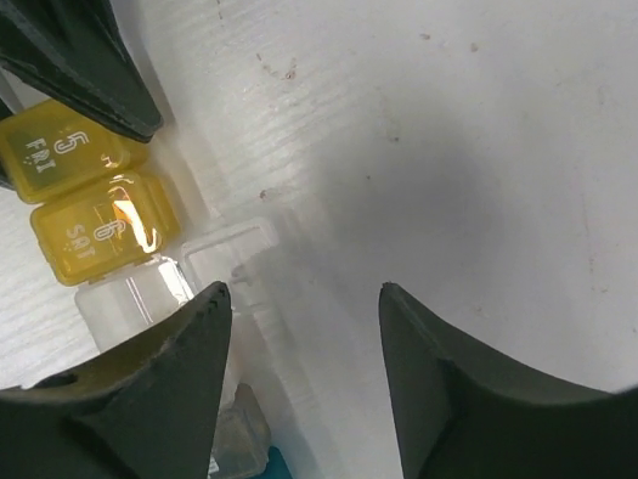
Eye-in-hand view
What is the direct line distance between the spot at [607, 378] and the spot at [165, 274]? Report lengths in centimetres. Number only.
16.7
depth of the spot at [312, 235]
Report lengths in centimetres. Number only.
17.3
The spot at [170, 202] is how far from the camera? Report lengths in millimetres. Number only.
174
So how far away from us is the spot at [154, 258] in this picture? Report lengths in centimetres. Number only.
16.9
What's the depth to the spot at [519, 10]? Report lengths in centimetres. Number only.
15.7
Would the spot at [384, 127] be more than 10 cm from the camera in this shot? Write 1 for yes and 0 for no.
1
